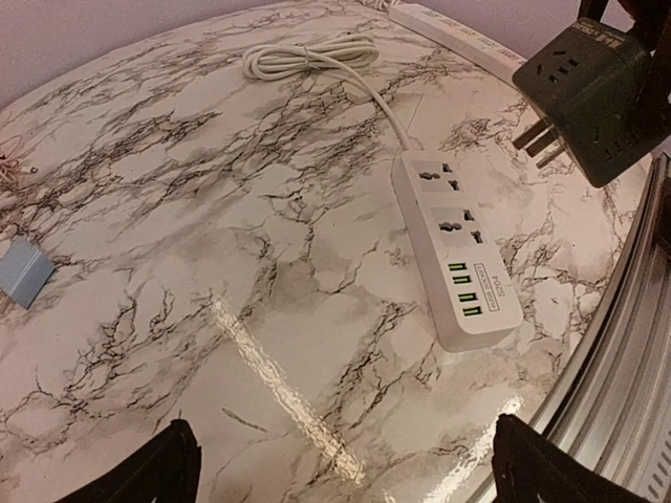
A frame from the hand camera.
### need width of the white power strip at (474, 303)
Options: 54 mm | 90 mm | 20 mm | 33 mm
54 mm

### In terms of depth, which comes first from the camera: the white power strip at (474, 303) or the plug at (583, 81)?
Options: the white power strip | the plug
the plug

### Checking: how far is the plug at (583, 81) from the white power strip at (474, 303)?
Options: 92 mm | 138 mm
138 mm

